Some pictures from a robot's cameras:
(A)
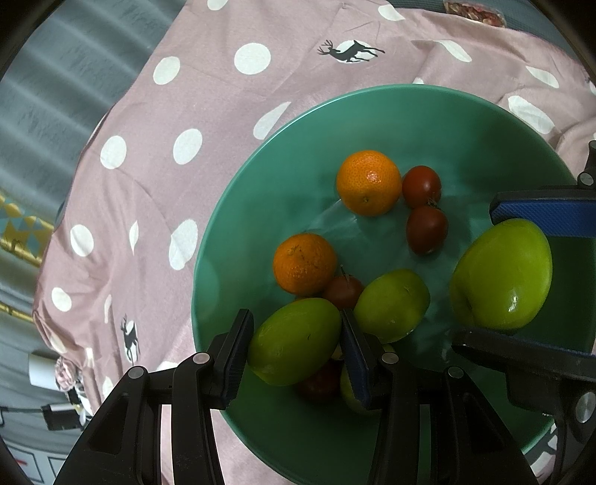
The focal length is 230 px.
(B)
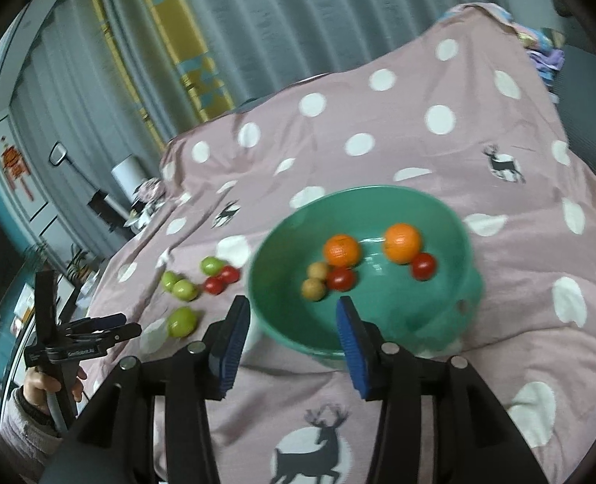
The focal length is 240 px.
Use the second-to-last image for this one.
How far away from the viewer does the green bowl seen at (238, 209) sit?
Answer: Roughly 14.4cm
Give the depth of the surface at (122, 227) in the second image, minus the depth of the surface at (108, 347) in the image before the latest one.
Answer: 96.3cm
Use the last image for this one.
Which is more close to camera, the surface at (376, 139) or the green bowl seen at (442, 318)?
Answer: The green bowl seen at (442, 318)
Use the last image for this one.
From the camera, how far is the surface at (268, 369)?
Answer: Roughly 20.4cm
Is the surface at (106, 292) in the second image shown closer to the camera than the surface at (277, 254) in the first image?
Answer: No
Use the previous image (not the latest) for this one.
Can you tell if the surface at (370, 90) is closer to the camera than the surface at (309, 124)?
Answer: Yes
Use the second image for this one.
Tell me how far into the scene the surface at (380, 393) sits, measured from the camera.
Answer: Roughly 6.3cm
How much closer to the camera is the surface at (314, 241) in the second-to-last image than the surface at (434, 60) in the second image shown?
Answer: 22.1cm
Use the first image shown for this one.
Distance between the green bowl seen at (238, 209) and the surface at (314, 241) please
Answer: Roughly 5.4cm
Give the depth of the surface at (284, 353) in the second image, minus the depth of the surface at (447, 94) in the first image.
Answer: 14.3cm
